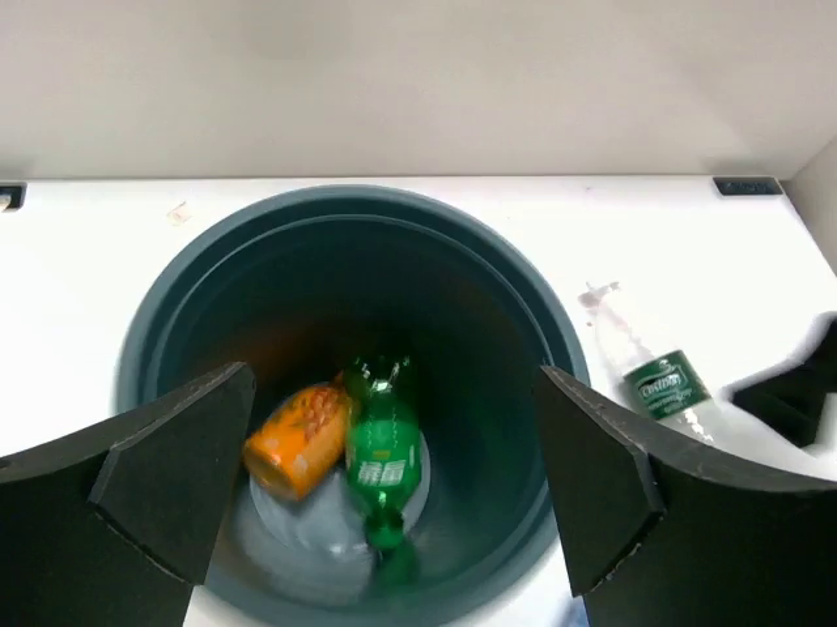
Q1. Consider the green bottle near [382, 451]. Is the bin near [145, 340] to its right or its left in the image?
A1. Left.

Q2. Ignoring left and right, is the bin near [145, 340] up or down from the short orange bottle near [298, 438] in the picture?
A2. Up.

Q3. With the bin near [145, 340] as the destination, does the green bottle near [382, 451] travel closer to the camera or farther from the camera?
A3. Closer.

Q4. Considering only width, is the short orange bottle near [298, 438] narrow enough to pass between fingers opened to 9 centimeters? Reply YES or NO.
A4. YES.

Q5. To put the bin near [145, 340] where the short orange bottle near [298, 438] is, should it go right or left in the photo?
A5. Right.

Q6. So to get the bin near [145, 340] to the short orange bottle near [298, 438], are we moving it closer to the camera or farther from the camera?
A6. Farther.

